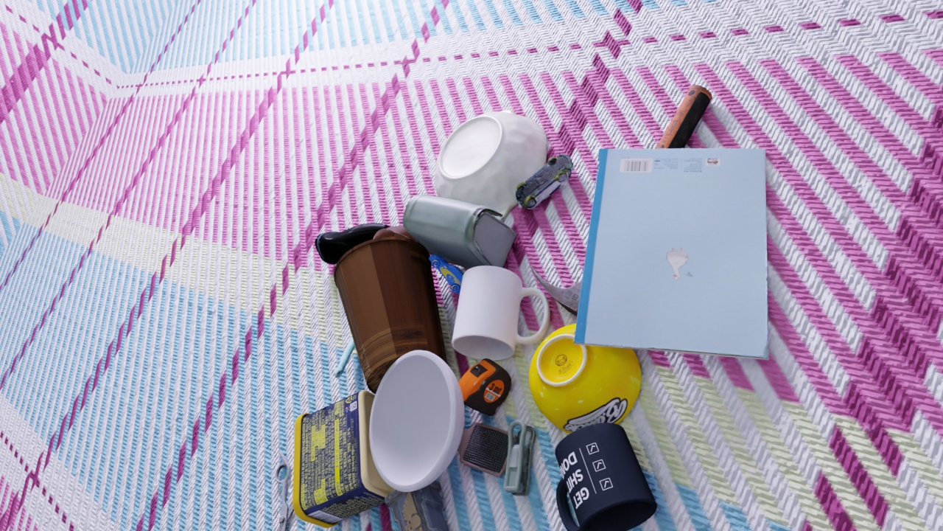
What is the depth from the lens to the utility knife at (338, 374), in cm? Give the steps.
Edges: (350, 338), (331, 402)
Actual size parallel to the image plane ≈ 9.0 cm
Size in the image = √((350 − 331)² + (402 − 338)²) = 67 px
Focal length ≈ 680 px
Distance = focal length × actual size / size in the image = 680 × 9.0 / 67 = 91.3 cm
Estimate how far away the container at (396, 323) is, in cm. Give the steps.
Edges: (407, 236), (372, 392)
Actual size parallel to the image plane ≈ 20.3 cm
Size in the image = √((407 − 372)² + (392 − 236)²) = 160 px
Distance = focal length × actual size / size in the image = 680 × 20.3 / 160 = 86.3 cm
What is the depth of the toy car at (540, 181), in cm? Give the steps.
Edges: (518, 203), (571, 159)
Actual size parallel to the image plane ≈ 9.1 cm
Size in the image = √((571 − 518)² + (203 − 159)²) = 69 px
Distance = focal length × actual size / size in the image = 680 × 9.1 / 69 = 89.7 cm
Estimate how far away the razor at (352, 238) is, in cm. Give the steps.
Edges: (325, 262), (381, 223)
Actual size parallel to the image plane ≈ 10.7 cm
Size in the image = √((381 − 325)² + (262 − 223)²) = 68 px
Distance = focal length × actual size / size in the image = 680 × 10.7 / 68 = 107.0 cm
